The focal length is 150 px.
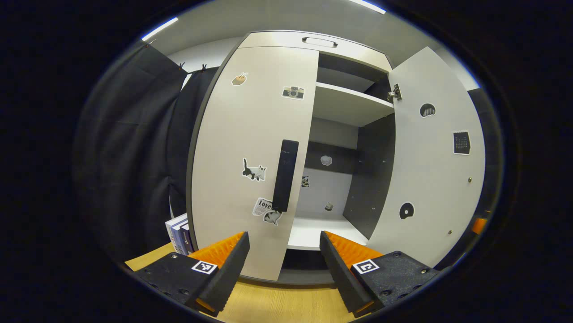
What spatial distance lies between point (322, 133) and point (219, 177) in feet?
1.512

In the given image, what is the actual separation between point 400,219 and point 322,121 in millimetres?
512

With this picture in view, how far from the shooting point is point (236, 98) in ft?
0.939

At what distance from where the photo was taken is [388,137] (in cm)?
34.1

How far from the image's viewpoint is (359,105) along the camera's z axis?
348 mm

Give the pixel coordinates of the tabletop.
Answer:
(286, 303)

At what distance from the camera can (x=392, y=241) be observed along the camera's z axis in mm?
217

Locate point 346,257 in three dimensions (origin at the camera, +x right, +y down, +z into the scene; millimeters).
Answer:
(49, 87, 86)

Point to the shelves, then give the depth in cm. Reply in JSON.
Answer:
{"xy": [349, 103], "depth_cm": 35.6}

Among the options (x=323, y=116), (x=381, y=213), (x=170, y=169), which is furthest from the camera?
(x=170, y=169)

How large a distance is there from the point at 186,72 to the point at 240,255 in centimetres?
144.9

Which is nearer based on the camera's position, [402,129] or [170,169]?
[402,129]

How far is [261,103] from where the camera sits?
28.6cm

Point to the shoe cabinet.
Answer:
(313, 42)

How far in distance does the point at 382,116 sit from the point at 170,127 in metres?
1.242

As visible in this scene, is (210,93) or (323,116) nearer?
(210,93)

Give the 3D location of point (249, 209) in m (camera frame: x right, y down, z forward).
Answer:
(-0.081, 0.114, 0.293)

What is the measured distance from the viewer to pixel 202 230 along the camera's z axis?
296mm

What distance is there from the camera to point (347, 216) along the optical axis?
548 millimetres

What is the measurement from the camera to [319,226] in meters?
0.458
